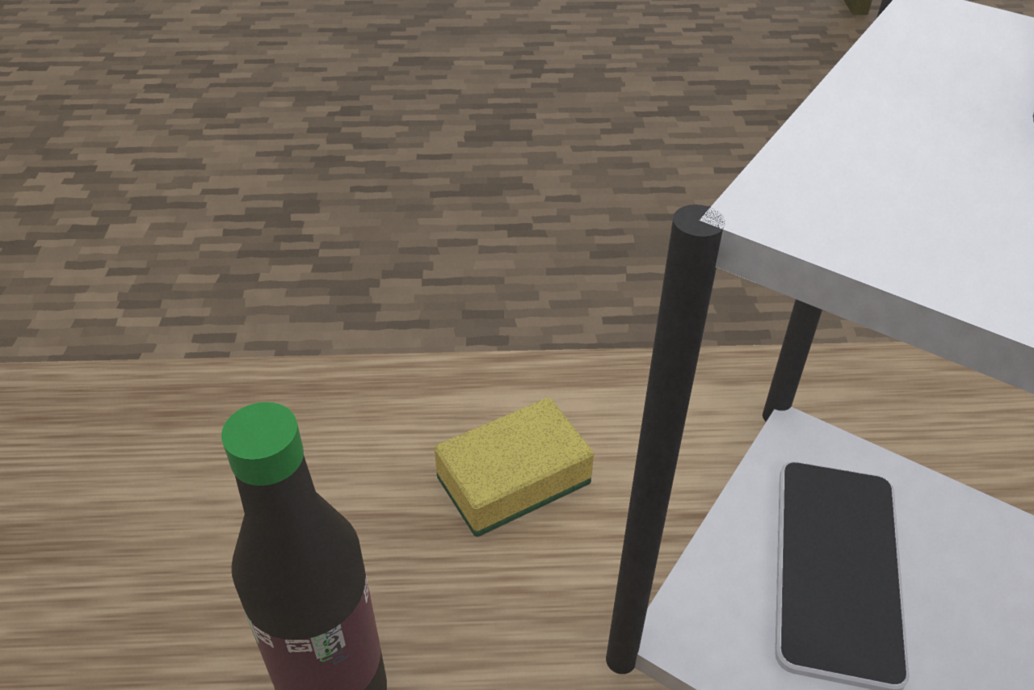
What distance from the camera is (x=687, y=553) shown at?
0.586 m

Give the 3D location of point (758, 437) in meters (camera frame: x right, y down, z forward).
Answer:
(0.168, 0.064, 0.653)

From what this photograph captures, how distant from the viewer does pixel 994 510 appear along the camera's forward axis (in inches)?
24.06

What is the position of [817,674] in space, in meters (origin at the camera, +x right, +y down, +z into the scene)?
(0.168, 0.184, 0.524)

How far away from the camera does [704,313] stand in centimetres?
34.9

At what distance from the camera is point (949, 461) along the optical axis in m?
0.660

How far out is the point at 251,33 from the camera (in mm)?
3071

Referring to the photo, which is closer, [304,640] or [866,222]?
[866,222]

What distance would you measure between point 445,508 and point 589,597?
0.114 metres

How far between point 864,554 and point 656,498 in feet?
0.724

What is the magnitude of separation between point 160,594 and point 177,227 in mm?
1920

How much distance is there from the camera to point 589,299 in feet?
7.093

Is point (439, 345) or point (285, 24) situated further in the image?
point (285, 24)

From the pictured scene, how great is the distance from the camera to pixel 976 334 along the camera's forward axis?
29.1cm

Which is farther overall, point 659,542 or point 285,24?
point 285,24

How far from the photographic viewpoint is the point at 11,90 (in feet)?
9.202

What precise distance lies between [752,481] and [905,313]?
341mm
